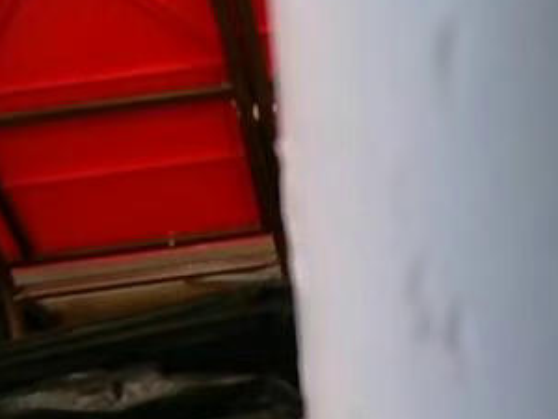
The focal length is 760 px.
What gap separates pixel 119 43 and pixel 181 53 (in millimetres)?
70

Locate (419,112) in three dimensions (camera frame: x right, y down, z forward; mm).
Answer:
(8, -6, 45)

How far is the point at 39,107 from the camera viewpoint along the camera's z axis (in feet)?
3.20

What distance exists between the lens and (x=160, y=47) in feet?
3.06

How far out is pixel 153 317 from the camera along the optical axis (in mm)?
818

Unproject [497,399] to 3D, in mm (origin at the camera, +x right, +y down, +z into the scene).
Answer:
(13, 11, 43)

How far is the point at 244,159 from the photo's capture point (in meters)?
0.98

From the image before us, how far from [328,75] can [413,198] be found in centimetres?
1.3

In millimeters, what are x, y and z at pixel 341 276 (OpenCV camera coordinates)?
(4, 4, 48)

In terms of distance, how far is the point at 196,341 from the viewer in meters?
0.81

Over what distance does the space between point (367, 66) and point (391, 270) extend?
0.01 m

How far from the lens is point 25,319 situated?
1.09 metres

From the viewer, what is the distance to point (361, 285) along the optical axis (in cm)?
4.7

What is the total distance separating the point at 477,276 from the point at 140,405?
782 mm

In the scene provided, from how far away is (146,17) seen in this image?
915mm

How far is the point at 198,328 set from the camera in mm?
811

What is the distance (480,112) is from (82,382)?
814 mm
